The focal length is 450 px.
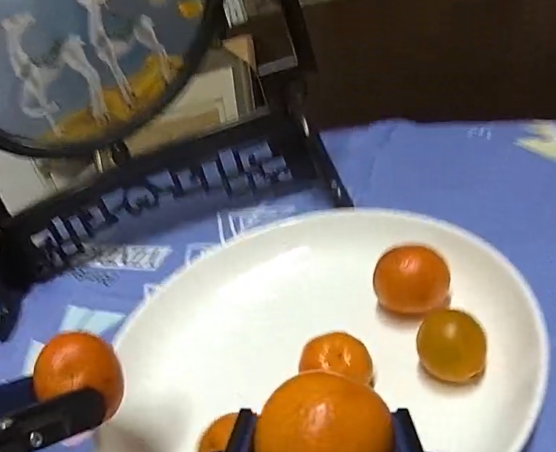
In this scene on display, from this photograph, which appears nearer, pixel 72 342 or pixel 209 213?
pixel 72 342

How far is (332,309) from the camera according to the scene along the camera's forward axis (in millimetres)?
291

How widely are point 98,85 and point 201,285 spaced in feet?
0.724

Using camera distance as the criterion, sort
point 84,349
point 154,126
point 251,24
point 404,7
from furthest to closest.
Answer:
point 154,126
point 251,24
point 404,7
point 84,349

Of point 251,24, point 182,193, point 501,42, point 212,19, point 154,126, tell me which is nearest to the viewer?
point 212,19

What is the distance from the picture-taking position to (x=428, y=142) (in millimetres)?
475

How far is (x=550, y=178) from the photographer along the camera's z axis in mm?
357

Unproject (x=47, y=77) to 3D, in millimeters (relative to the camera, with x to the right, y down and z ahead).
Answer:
(-221, -149, 379)

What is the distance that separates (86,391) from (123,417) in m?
0.083

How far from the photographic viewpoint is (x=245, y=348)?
0.933 feet

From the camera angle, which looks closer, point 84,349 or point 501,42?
point 84,349

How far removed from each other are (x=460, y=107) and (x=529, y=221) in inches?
29.59

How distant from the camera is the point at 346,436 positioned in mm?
97

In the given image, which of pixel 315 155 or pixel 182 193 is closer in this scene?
pixel 315 155

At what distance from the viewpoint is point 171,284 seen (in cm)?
32.0

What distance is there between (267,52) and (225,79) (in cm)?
13.0

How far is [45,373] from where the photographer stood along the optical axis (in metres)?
0.176

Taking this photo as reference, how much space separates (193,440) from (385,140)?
1.288 ft

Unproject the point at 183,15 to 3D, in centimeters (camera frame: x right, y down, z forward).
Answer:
(-8.7, -19.1, 37.0)

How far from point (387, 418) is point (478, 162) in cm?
36.9

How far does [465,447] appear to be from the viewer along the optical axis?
17.5cm

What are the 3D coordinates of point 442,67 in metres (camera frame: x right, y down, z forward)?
(0.366, -0.380, 0.956)

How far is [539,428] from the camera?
177 millimetres
